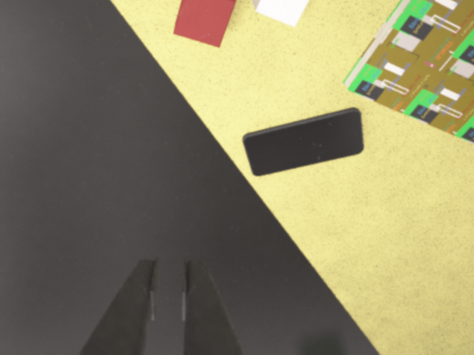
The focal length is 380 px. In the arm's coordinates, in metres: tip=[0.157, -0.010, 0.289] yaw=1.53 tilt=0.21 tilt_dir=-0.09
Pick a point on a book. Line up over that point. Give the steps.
Book: at (434, 58)
Spot straight below the gripper: (193, 31)
Gap right in the image ≈ 0.255 m
Gap up in the image ≈ -0.036 m
Image right, in the arm's axes = (cos(yaw), sin(yaw)) = (cos(1.53), sin(1.53)) = (0.041, 0.999)
Image up, in the arm's axes = (-sin(yaw), cos(yaw)) = (-0.999, 0.041)
Move = gap right * image right + gap up * image up = 0.255 * (0.041, 0.999) + (-0.036) * (-0.999, 0.041) = (0.046, 0.253) m
Target = tip + move = (0.157, -0.010) + (0.046, 0.253) = (0.203, 0.243) m
Distance to move = sqrt(0.046^2 + 0.253^2) = 0.257 m
Lined up to begin with (within 0.02 m)? 0.257 >= 0.02, so no
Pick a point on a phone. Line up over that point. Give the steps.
Phone: at (305, 142)
Spot straight below the gripper: (193, 31)
Gap right in the image ≈ 0.139 m
Gap up in the image ≈ -0.153 m
Image right, in the arm's axes = (cos(yaw), sin(yaw)) = (cos(1.53), sin(1.53)) = (0.041, 0.999)
Image up, in the arm's axes = (-sin(yaw), cos(yaw)) = (-0.999, 0.041)
Move = gap right * image right + gap up * image up = 0.139 * (0.041, 0.999) + (-0.153) * (-0.999, 0.041) = (0.159, 0.133) m
Target = tip + move = (0.157, -0.010) + (0.159, 0.133) = (0.316, 0.123) m
Distance to move = sqrt(0.159^2 + 0.133^2) = 0.207 m
Lined up to begin with (within 0.02 m)? 0.207 >= 0.02, so no
